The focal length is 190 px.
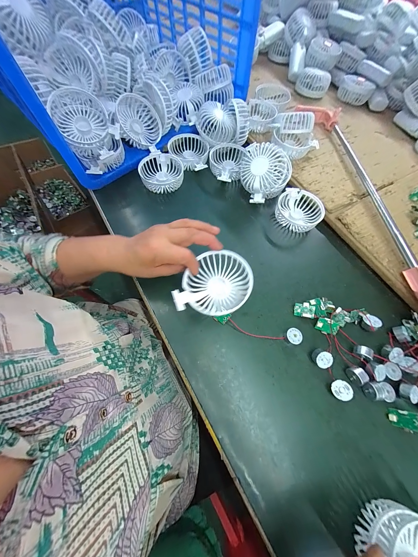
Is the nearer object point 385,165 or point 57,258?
point 57,258

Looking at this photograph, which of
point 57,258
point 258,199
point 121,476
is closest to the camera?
point 121,476

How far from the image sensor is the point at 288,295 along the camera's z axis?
0.337m

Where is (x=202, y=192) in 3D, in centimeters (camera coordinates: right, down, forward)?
(-1.3, -18.4, 41.3)

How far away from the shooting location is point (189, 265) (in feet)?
0.827

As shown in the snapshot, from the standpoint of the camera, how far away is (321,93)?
1.754ft

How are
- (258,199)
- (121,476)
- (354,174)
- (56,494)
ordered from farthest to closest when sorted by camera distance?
1. (354,174)
2. (258,199)
3. (121,476)
4. (56,494)

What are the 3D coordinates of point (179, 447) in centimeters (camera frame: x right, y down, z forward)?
(-4.6, 26.9, 30.6)

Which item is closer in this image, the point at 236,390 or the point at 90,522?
the point at 90,522

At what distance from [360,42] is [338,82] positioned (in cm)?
10.4

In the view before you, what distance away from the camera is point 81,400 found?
0.207 metres

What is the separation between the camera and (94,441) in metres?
0.202

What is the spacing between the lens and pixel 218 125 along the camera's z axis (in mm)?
417

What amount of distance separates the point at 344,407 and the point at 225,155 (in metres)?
0.539

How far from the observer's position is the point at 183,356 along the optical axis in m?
0.284

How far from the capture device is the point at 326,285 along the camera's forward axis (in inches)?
13.66

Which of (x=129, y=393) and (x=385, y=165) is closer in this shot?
(x=129, y=393)

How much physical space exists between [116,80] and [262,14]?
26.27 inches

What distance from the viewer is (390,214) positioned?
39.0 centimetres

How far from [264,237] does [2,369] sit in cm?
40.8

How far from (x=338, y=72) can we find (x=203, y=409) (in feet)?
2.927

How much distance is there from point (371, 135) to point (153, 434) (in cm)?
80.0

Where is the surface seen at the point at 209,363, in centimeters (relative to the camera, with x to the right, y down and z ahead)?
(0.1, 12.4, 28.1)
